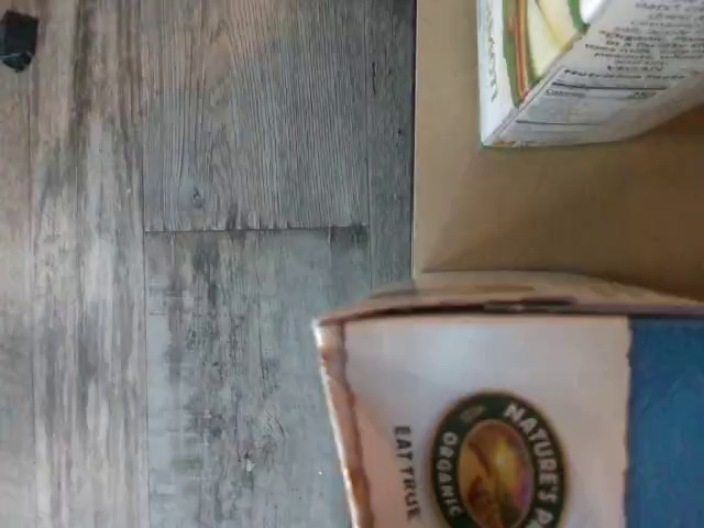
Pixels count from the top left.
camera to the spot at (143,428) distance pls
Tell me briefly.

The spot at (143,428) is at a depth of 391 mm.

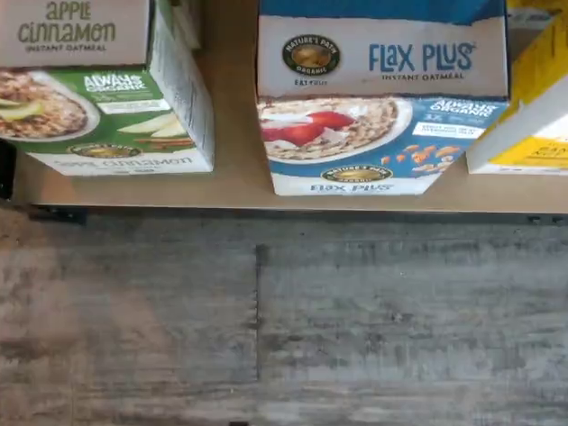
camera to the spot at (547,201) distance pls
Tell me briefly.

The spot at (547,201) is at a depth of 457 mm.

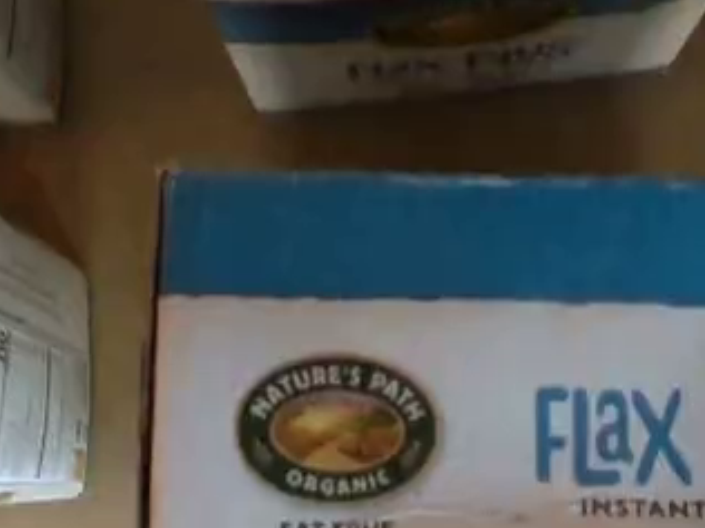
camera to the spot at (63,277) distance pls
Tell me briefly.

The spot at (63,277) is at a depth of 368 mm.

